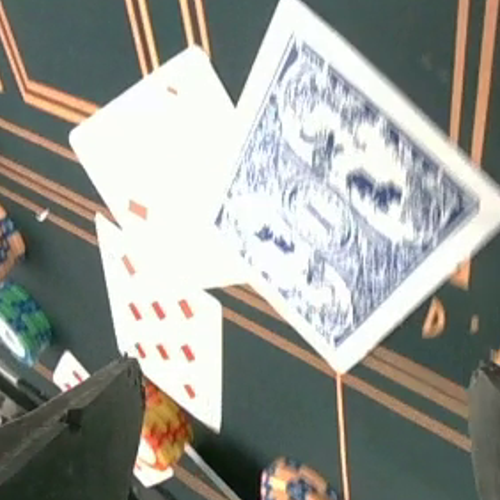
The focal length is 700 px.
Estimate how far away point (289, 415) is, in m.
0.247
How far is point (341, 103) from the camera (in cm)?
14.6
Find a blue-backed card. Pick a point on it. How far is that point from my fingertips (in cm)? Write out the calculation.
Where the fingertips would meet: pixel (302, 378), depth ≈ 14.9 cm
Blue-backed card: pixel (353, 208), depth ≈ 16.2 cm
Forward = object depth − fingertip depth = 16.2 − 14.9 = 1.3 cm
Right of the fingertips ≈ 1.2 cm
Down from the fingertips ≈ -3.8 cm
Total distance = √(forward² + right² + down²) = √(1.3² + 1.2² + (-3.8)²) = 4.2 cm
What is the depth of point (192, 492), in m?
0.377
